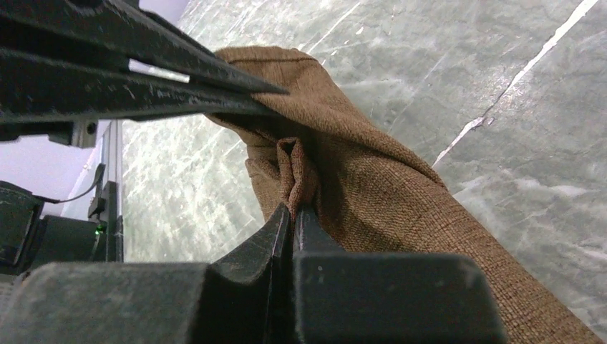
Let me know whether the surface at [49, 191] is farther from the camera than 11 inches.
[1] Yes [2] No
[1] Yes
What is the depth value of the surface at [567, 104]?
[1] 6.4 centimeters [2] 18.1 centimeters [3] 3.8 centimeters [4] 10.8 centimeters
[4] 10.8 centimeters
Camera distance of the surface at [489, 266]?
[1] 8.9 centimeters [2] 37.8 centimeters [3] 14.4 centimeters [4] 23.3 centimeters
[1] 8.9 centimeters
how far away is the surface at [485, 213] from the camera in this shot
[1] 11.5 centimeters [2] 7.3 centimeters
[1] 11.5 centimeters
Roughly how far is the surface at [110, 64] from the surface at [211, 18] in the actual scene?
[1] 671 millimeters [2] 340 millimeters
[2] 340 millimeters
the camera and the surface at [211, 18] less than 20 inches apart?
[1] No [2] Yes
[2] Yes
